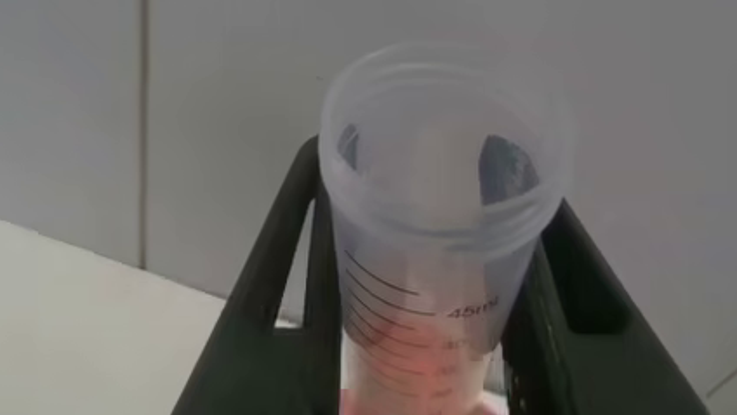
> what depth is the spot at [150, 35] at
295 millimeters
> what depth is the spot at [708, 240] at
300 millimeters
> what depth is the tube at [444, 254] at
84 millimeters
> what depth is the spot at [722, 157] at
269 millimeters
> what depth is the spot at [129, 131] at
339 millimeters
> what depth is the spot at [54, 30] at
307 millimeters
